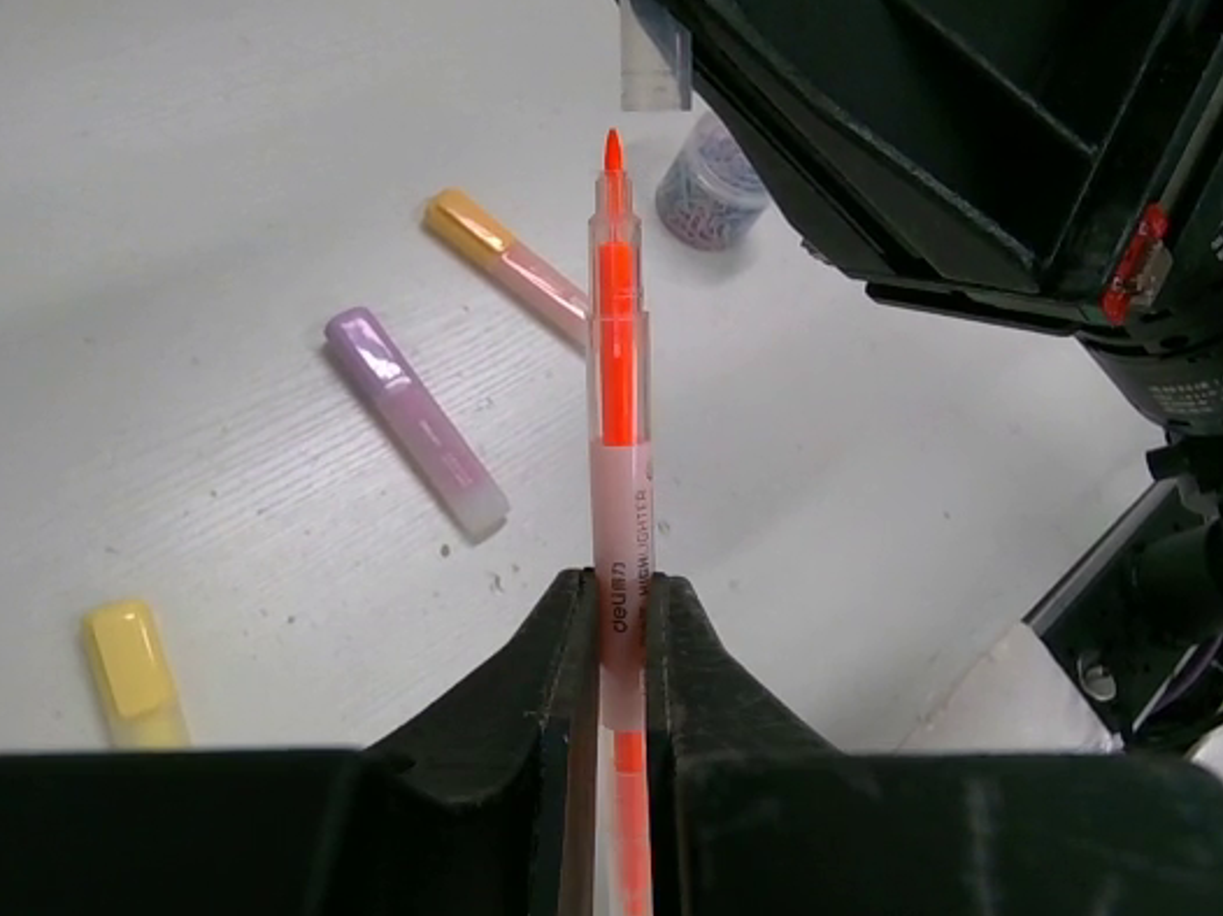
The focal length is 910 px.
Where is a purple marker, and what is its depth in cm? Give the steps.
Position in the image: (377, 373)
Opposite edges: (337, 315), (494, 531)
Apparent size = sqrt((494 - 337)^2 + (531 - 315)^2) = 267 px
Actual size ≈ 12.2 cm
Depth = focal length * actual size / apparent size = 910 * 12.2 / 267 = 41.6 cm
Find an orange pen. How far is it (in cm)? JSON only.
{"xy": [617, 317], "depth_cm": 12.7}
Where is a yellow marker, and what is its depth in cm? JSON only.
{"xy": [126, 652], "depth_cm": 33.8}
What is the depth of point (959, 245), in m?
0.147
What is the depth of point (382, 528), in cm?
40.1
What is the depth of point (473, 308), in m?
0.454
